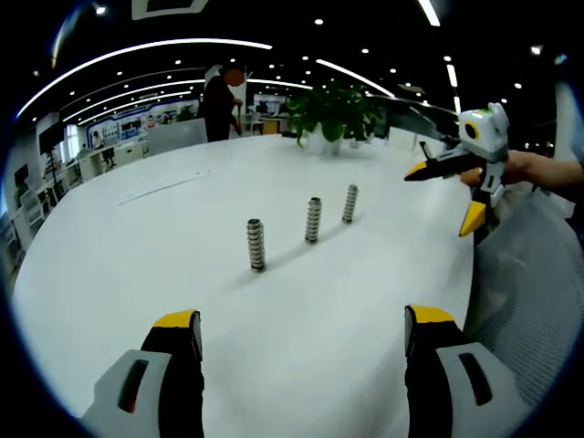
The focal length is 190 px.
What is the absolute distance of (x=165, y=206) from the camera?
1.001 ft

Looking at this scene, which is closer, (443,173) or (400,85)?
(443,173)

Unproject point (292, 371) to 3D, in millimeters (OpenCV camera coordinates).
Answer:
(-6, 110, 111)

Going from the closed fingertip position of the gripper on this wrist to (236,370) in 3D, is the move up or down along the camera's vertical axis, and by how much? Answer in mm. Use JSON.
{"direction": "down", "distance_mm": 51}

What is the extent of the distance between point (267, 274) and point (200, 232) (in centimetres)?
12.6

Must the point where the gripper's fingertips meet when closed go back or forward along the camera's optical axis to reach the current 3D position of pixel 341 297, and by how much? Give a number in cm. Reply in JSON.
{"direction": "forward", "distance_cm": 5.9}

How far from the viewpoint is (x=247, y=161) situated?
56.9cm

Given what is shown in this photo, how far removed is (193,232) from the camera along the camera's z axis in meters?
0.248

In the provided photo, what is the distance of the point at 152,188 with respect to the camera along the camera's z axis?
14.90 inches

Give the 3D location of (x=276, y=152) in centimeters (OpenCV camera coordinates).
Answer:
(-8.8, -26.2, 69.8)

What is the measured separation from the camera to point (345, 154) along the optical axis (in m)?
0.751

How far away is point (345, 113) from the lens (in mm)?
577

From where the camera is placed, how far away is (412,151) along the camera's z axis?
117.5 cm

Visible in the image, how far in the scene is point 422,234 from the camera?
276mm

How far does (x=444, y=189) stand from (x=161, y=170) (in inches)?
37.57

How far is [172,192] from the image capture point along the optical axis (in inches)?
14.29

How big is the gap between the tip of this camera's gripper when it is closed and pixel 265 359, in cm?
5.4

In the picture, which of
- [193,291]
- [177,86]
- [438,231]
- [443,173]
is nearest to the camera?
[193,291]

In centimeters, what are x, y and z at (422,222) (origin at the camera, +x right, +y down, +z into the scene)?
(22.7, 0.0, 31.2)

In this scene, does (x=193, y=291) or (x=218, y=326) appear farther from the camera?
(x=193, y=291)

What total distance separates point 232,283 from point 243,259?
3.7cm

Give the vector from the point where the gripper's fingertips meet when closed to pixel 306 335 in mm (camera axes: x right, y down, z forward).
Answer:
(1, 34, 24)

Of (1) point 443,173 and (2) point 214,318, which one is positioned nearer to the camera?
(2) point 214,318

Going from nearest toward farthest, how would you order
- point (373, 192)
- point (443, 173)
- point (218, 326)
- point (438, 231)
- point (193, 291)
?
point (218, 326) → point (193, 291) → point (443, 173) → point (438, 231) → point (373, 192)

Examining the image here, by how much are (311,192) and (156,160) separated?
733 millimetres

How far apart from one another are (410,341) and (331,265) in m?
0.144

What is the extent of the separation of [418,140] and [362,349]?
1471 millimetres
